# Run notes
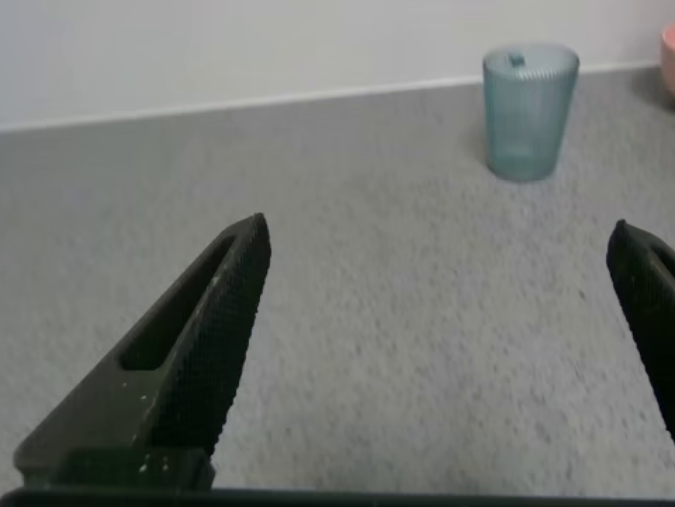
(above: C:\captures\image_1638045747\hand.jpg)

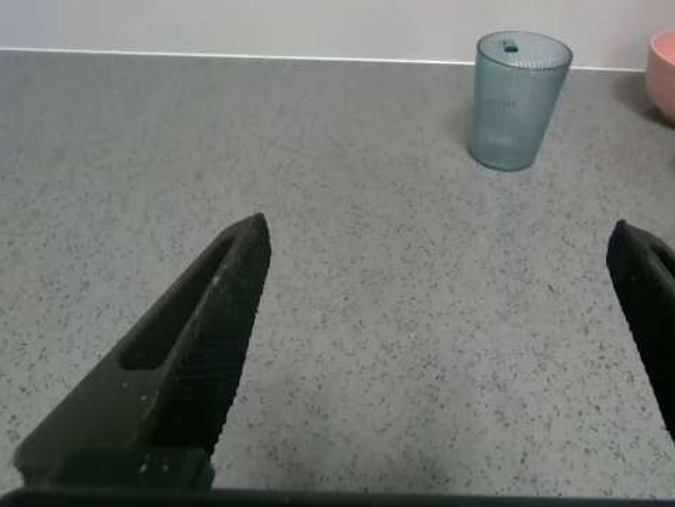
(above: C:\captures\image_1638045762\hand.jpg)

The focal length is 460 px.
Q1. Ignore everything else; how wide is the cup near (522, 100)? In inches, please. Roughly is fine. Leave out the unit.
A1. 3

